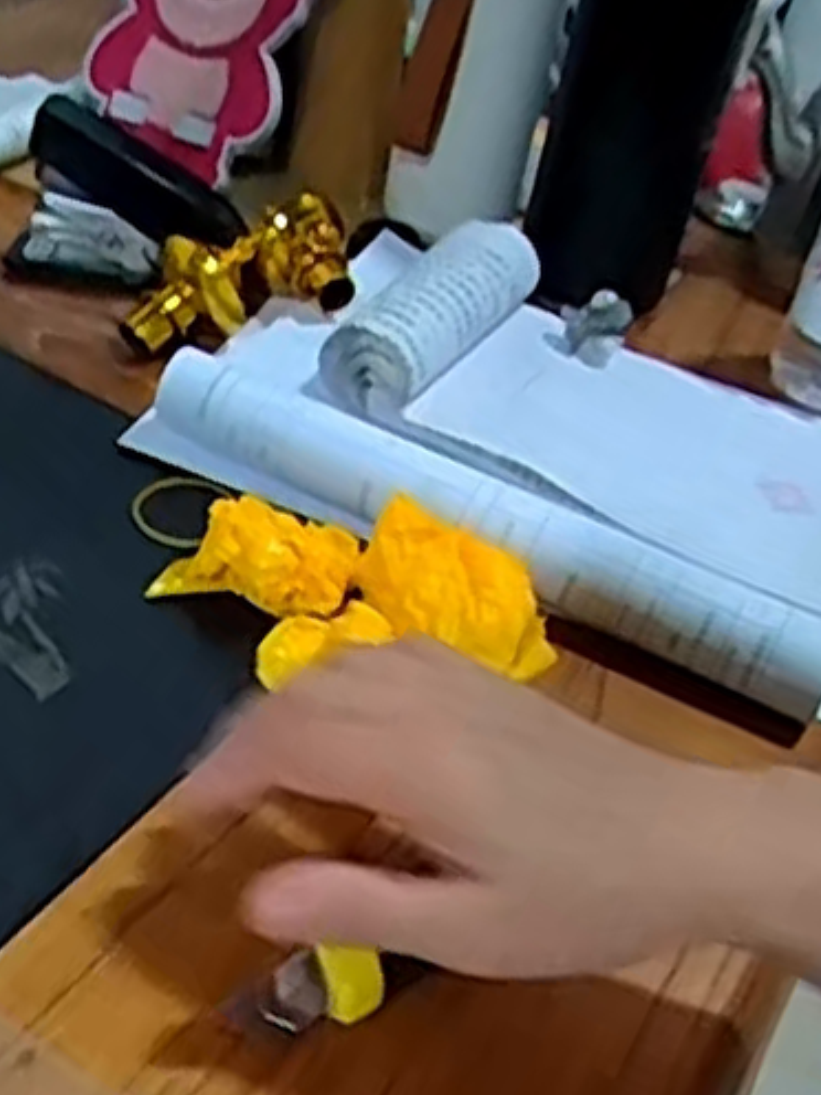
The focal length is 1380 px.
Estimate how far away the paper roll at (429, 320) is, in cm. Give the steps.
Opposite edges: (331, 398), (520, 230)
Physical span ≈ 11.7 cm
Span in pixels = √((520 − 331)² + (398 − 230)²) = 253 px
Depth = focal length × physical span ÷ span in pixels = 1380 × 11.7 ÷ 253 = 63.8 cm
